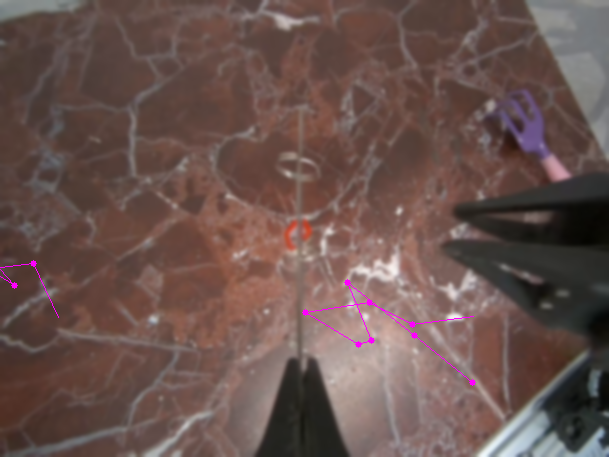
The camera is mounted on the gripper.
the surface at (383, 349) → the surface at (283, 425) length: 306 millimetres.
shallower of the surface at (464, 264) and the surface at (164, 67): The surface at (464, 264).
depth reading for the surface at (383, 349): 333 millimetres.
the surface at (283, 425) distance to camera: 64 millimetres.
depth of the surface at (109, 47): 307 millimetres.
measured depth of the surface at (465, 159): 392 millimetres.
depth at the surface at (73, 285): 274 millimetres.
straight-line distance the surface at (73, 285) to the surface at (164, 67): 259 millimetres.
